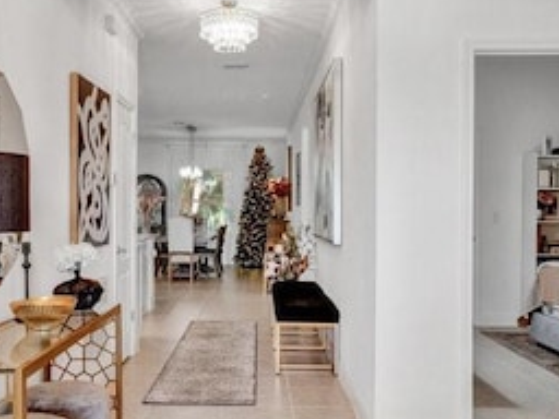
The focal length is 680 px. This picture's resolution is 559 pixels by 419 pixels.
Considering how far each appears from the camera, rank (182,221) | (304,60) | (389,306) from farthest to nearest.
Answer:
1. (182,221)
2. (304,60)
3. (389,306)

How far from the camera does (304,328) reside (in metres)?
5.18

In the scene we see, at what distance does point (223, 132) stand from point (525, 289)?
7015mm

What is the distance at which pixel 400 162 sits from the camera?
3.54 m

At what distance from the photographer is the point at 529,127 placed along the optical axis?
7.55 meters

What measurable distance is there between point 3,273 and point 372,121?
2053 mm

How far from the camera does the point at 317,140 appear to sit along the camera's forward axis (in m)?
6.65

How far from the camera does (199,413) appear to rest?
4.03 meters

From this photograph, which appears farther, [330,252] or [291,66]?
[291,66]

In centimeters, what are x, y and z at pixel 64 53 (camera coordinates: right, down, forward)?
(-120, -86, 369)

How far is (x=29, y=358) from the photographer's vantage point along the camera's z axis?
6.58ft

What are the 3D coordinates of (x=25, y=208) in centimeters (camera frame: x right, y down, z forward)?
(-81, 0, 208)

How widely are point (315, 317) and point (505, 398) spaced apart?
1.37 m

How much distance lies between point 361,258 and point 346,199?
0.78 m

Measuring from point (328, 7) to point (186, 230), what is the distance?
658cm

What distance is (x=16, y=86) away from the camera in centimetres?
296

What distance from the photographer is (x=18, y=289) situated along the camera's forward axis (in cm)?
293

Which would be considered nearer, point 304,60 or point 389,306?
point 389,306

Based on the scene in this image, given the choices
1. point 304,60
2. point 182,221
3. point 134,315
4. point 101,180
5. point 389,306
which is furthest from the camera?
point 182,221

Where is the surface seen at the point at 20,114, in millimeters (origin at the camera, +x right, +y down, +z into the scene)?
(-1150, -420, 2923)

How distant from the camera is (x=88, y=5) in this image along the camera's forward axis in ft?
13.7

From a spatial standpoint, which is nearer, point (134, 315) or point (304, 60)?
point (134, 315)

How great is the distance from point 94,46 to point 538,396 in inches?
149
